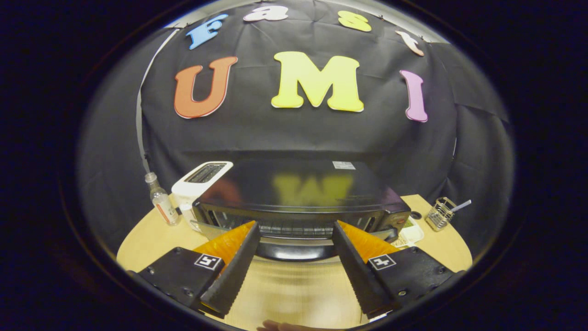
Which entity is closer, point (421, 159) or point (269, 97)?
point (269, 97)

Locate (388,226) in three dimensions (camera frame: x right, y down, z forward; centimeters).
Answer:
(13.5, 10.0, 17.3)

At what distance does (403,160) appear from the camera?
0.544 m

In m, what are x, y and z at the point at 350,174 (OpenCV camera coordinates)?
(0.103, 0.014, 0.281)

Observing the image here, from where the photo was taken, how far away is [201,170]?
366 mm

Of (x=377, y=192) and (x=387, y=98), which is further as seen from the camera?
(x=387, y=98)

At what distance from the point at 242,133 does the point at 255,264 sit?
46.6 centimetres

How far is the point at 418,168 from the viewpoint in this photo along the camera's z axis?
1.824 feet

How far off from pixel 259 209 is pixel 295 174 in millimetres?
119

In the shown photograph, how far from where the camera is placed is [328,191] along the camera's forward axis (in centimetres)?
22.1

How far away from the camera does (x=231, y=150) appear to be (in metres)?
0.504

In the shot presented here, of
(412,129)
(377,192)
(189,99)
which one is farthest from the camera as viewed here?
(412,129)

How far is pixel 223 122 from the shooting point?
0.469 m

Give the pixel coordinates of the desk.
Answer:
(151,236)

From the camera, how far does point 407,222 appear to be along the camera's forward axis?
0.331 metres

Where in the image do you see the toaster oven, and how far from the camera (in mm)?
[300,196], 207 mm

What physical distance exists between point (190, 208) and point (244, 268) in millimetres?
263

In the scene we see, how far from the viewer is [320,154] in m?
0.524

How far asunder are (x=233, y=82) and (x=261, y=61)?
0.455ft
